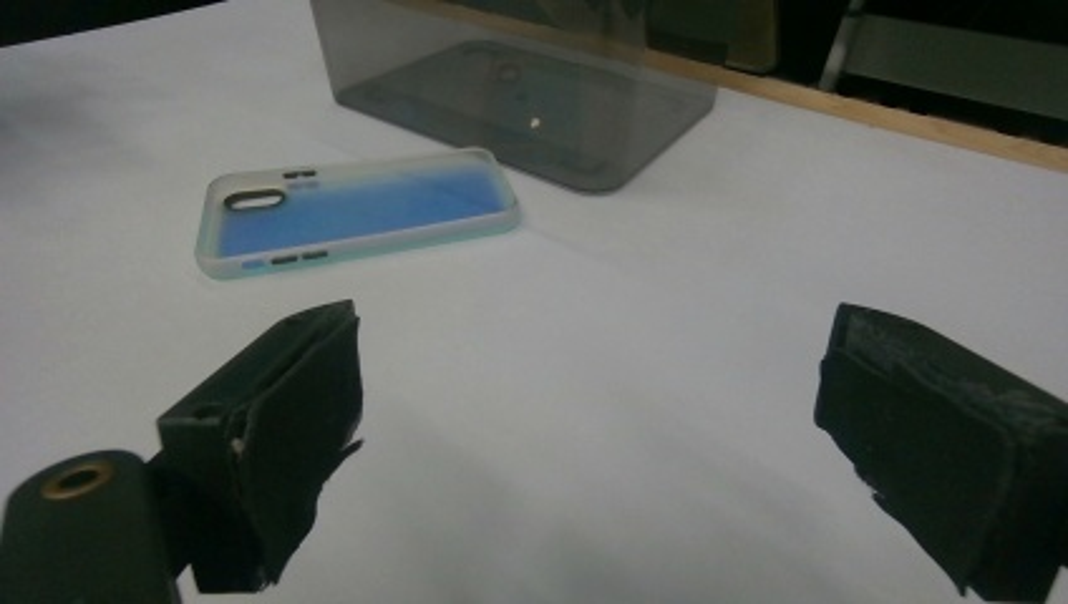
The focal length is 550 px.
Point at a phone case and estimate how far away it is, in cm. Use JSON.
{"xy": [298, 217], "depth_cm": 27.3}
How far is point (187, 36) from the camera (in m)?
0.48
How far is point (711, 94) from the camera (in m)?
0.36
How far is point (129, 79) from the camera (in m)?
0.41
